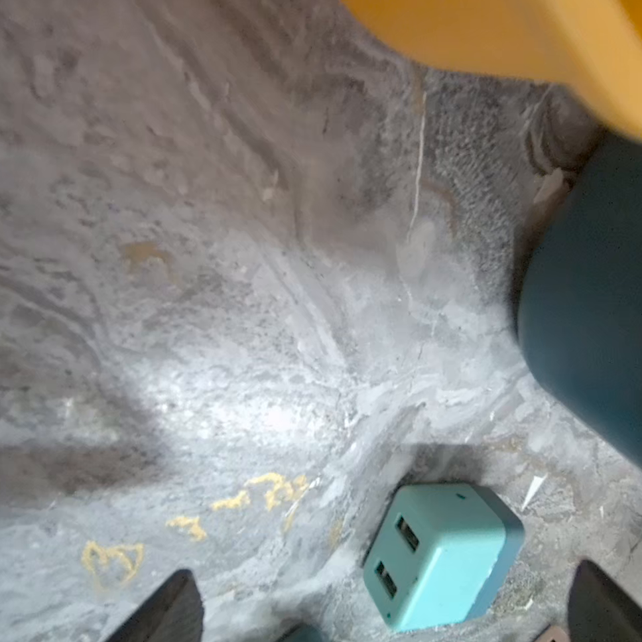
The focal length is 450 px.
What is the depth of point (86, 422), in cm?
9.5
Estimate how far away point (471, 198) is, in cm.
12.4
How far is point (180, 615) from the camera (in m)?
0.08
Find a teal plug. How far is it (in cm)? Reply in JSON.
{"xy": [451, 534], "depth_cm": 14.1}
